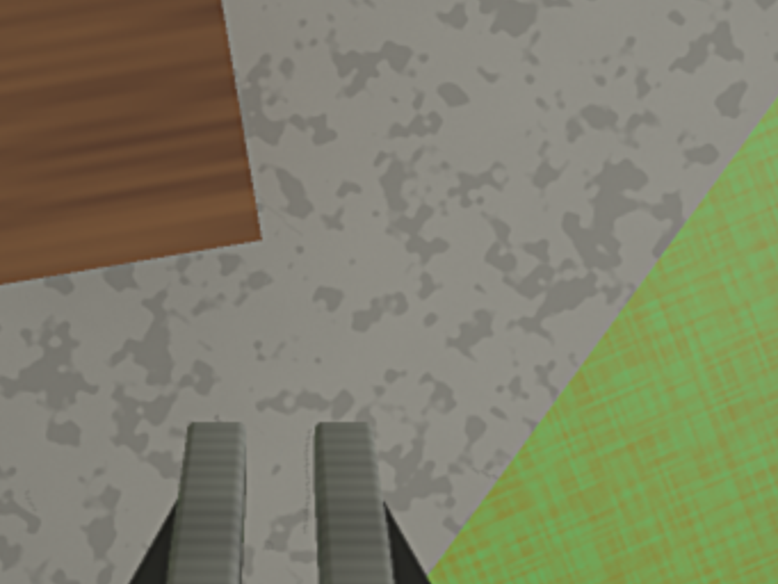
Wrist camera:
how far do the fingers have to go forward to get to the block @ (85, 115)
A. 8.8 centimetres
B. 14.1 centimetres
A. 8.8 centimetres
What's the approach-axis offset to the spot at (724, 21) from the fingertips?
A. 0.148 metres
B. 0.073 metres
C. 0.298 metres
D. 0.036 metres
A. 0.148 metres
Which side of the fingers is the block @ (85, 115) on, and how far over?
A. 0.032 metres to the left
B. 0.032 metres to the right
A. 0.032 metres to the left
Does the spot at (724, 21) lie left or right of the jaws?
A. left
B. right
B. right
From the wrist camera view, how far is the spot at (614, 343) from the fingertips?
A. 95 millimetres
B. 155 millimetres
B. 155 millimetres
